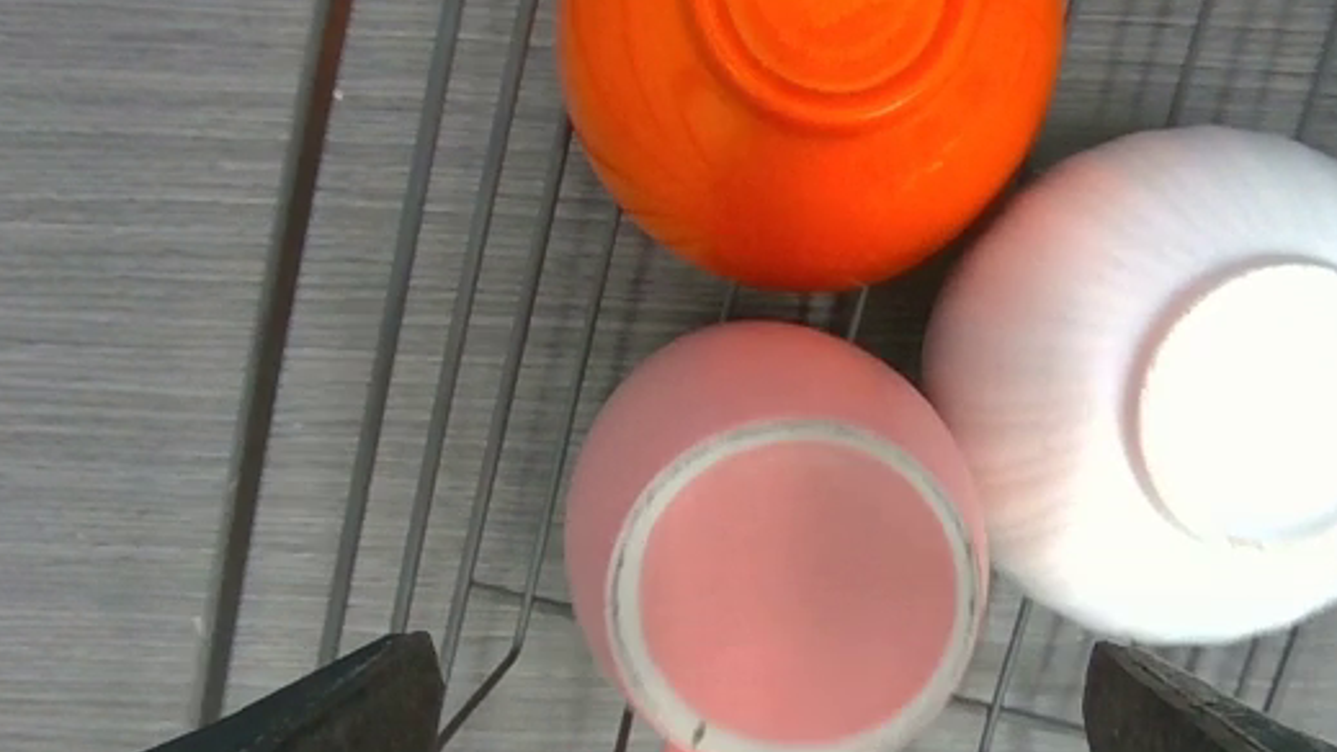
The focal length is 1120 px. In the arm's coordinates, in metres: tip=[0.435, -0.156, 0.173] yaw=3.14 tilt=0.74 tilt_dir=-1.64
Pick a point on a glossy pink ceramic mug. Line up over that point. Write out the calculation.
Glossy pink ceramic mug: pixel (774, 516)
Going straight down, the gripper lands at: (748, 627)
Error right in the image ≈ 0.004 m
Error up in the image ≈ 0.017 m
Image right, in the arm's axes = (cos(yaw), sin(yaw)) = (cos(3.14), sin(3.14)) = (-1.000, 0.002)
Image up, in the arm's axes = (-sin(yaw), cos(yaw)) = (-0.002, -1.000)
Move = error right * image right + error up * image up = 0.004 * (-1.000, 0.002) + 0.017 * (-0.002, -1.000) = (-0.004, -0.017) m
New position = tip + move = (0.435, -0.156) + (-0.004, -0.017) = (0.431, -0.173) m
Distance to move = sqrt((-0.004)^2 + (-0.017)^2) = 0.017 m
Lined up before moving (within 0.02 m)? 0.017 < 0.02, so yes
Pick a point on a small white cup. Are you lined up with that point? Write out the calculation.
Small white cup: pixel (1199, 374)
Going straight down, the gripper lands at: (748, 627)
Error right in the image ≈ 0.083 m
Error up in the image ≈ 0.038 m
Image right, in the arm's axes = (cos(yaw), sin(yaw)) = (cos(3.14), sin(3.14)) = (-1.000, 0.002)
Image up, in the arm's axes = (-sin(yaw), cos(yaw)) = (-0.002, -1.000)
Move = error right * image right + error up * image up = 0.083 * (-1.000, 0.002) + 0.038 * (-0.002, -1.000) = (-0.083, -0.038) m
New position = tip + move = (0.435, -0.156) + (-0.083, -0.038) = (0.352, -0.194) m
Distance to move = sqrt((-0.083)^2 + (-0.038)^2) = 0.091 m
Lined up (within 0.02 m)? 0.091 >= 0.02, so no
